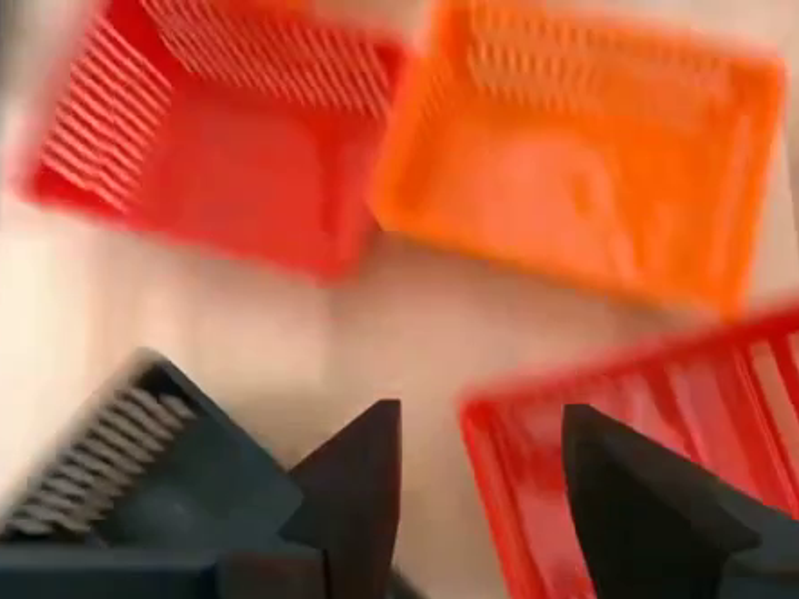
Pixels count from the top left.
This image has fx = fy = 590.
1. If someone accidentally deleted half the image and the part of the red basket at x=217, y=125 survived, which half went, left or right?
Right
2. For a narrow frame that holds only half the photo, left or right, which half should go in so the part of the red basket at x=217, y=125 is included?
Left
